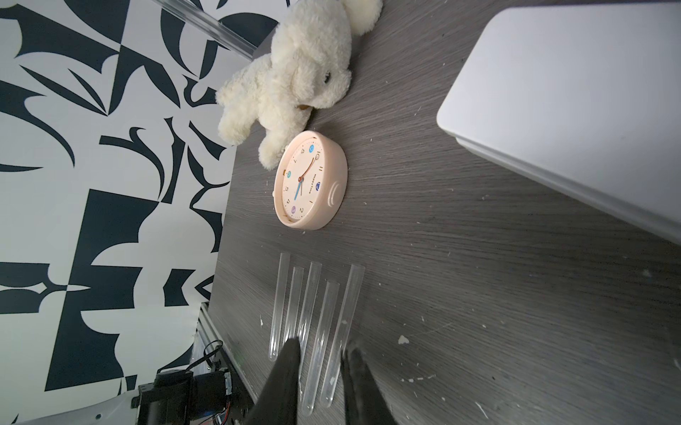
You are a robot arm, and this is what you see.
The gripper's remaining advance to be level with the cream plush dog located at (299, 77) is 0.24 meters.
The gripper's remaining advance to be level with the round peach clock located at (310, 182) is 0.22 meters.
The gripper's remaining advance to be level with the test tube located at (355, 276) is 0.14 meters.
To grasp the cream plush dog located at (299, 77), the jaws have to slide left.
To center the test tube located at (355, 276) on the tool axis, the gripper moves 0.03 meters to the right and 0.08 meters down.
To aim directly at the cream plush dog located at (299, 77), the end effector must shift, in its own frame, up.
